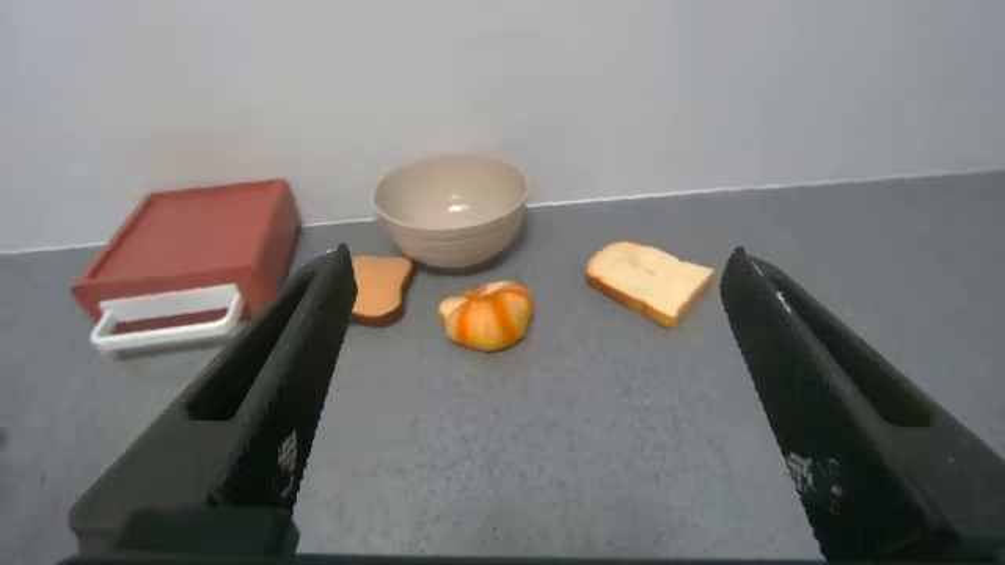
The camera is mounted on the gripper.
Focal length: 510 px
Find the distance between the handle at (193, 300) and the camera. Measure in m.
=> 0.57 m
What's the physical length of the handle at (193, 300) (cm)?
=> 16 cm
